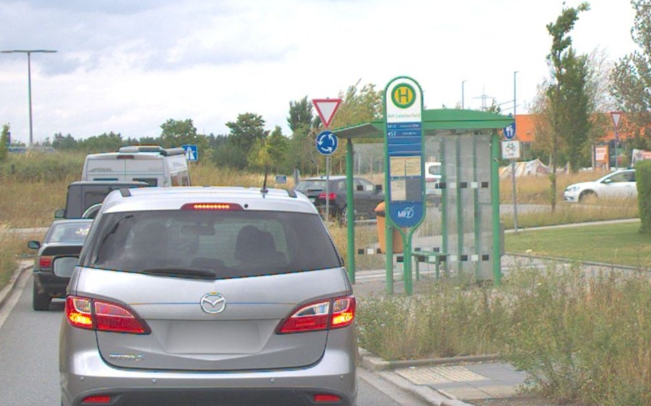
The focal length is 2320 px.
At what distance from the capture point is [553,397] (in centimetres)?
1656

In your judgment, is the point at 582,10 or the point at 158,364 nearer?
the point at 158,364

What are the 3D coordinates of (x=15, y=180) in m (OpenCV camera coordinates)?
(-9.54, -0.69, 71.52)

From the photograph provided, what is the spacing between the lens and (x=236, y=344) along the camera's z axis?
42.1ft

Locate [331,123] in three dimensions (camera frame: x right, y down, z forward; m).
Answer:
(0.16, -1.92, 56.47)

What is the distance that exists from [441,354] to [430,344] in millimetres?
209

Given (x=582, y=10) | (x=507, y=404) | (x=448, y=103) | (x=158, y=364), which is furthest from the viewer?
(x=582, y=10)

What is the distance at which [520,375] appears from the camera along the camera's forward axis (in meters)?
19.1

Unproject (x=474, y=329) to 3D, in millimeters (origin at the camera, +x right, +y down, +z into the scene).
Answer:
(1361, 1144, 21105)

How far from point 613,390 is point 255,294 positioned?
410 cm

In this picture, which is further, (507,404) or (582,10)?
(582,10)

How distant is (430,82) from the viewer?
31.3 metres

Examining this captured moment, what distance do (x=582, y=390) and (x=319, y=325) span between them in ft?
12.9

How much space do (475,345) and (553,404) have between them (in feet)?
15.7

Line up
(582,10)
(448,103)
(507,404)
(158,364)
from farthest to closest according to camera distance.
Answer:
1. (582,10)
2. (448,103)
3. (507,404)
4. (158,364)

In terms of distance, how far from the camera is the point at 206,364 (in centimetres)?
1270

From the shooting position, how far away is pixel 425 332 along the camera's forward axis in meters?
21.2

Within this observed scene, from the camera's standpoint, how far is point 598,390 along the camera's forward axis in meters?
16.1

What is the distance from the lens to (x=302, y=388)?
1271 cm

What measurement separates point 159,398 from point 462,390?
17.2ft

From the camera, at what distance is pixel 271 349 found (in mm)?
12775

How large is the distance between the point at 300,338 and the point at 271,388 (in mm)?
323
